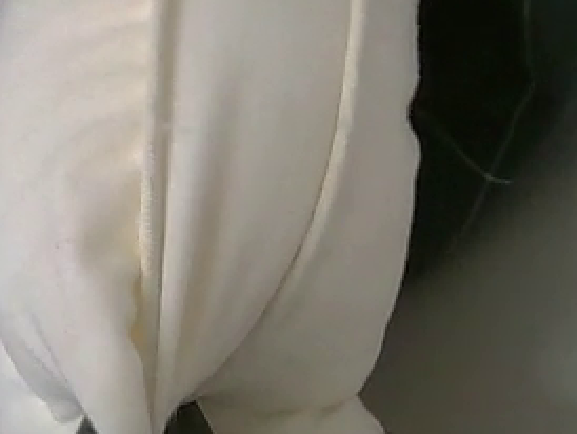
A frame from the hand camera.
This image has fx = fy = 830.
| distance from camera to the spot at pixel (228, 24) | 5.3 inches. |
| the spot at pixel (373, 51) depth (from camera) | 5.8 inches. |
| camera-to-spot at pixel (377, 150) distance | 5.8 inches. |
